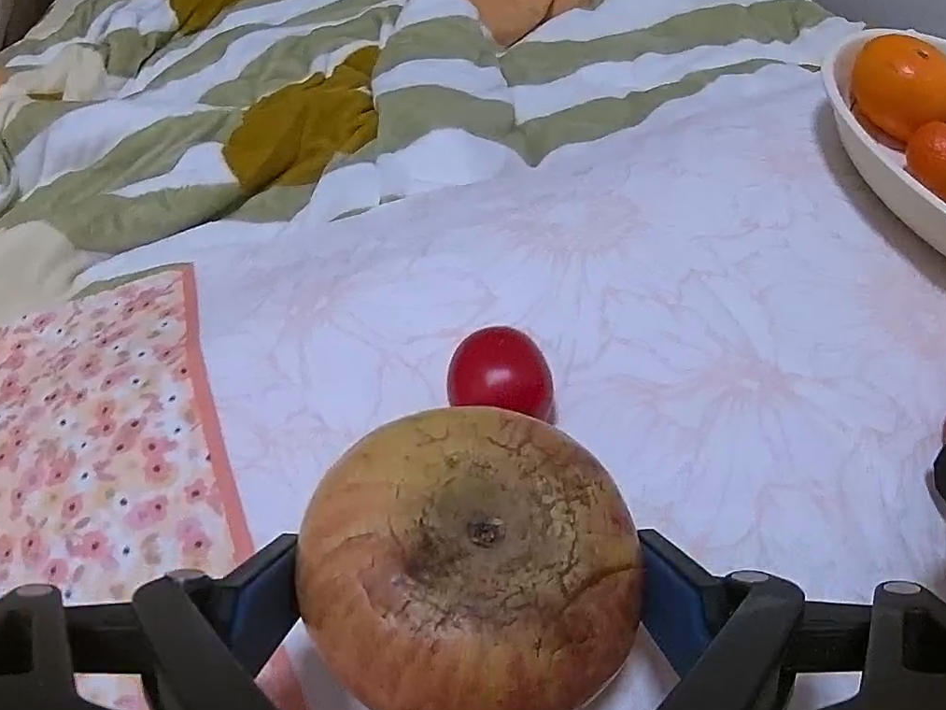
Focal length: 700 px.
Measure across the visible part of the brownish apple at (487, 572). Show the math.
Real size ≈ 6.4 cm
Edges: (296, 572), (641, 572)
Apparent size = 641 − 296 = 345 px
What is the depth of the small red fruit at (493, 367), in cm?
19.9
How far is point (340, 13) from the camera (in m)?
0.751
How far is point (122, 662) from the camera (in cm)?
9.0
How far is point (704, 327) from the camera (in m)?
0.221
